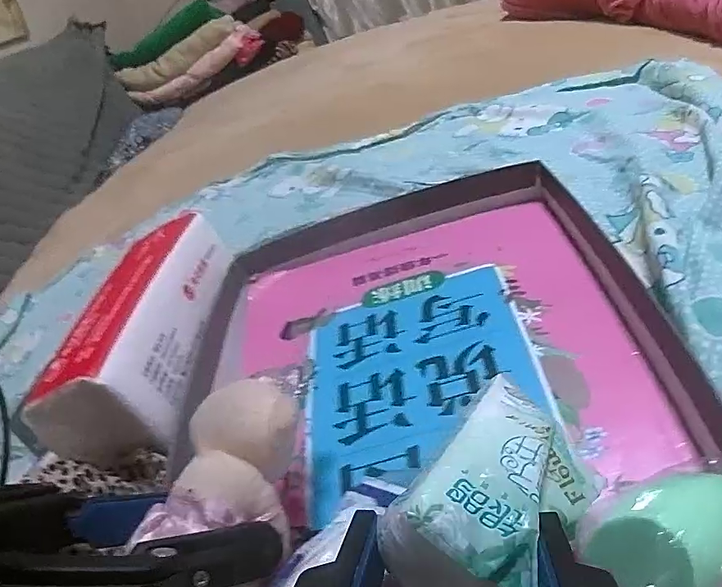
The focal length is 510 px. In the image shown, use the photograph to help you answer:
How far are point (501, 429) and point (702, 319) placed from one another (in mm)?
142

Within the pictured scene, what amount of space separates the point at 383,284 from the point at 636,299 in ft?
0.503

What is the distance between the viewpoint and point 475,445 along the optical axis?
0.122m

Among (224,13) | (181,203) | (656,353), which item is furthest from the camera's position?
(224,13)

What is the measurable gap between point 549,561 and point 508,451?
1.51 inches

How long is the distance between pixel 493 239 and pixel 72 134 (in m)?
1.492

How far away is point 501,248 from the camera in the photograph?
0.980 feet

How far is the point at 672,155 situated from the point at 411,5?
8.511 feet

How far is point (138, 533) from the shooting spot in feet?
0.488

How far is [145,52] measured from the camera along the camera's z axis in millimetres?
1719

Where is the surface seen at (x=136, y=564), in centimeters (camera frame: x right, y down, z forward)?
(-6.0, 6.3, 10.6)

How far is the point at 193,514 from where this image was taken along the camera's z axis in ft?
0.487

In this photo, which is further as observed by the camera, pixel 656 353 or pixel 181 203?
pixel 181 203

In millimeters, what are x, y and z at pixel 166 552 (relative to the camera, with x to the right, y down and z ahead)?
(-56, 65, 117)

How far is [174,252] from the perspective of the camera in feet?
1.010

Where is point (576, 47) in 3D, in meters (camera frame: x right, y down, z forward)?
(0.306, -0.401, 0.674)

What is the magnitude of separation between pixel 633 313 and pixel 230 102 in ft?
4.366

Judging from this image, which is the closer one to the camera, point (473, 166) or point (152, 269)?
point (152, 269)

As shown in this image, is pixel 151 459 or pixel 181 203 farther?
pixel 181 203

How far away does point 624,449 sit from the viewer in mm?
168

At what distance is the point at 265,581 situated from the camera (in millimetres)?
143

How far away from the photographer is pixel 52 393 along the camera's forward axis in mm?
218

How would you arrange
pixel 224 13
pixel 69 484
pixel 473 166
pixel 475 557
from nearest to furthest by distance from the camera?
pixel 475 557
pixel 69 484
pixel 473 166
pixel 224 13
